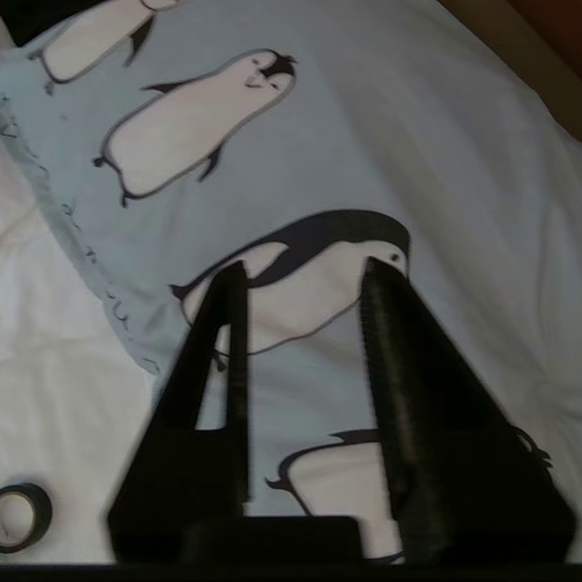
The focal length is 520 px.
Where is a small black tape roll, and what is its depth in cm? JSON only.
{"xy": [3, 540], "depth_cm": 43.9}
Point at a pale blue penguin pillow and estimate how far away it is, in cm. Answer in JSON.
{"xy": [291, 136], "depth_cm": 28.1}
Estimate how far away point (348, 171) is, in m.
0.265
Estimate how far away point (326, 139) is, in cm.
27.4
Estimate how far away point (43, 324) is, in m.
0.527
